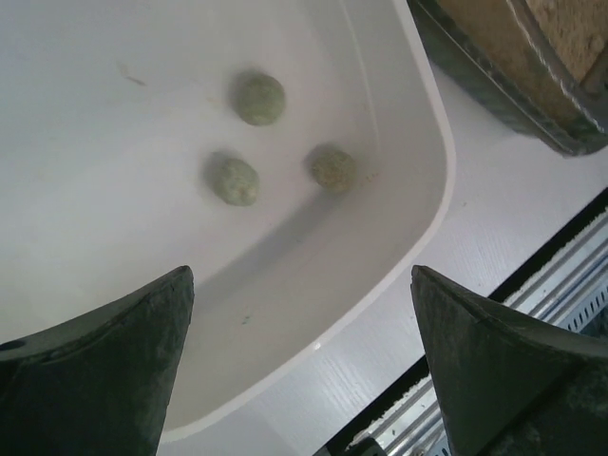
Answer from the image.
> Must the jaws be moved left so they line up with the white tub near [142, 114]?
Yes.
> Looking down the gripper's axis, how far ahead of the tips is the white tub near [142, 114]?
It's 12.5 cm.
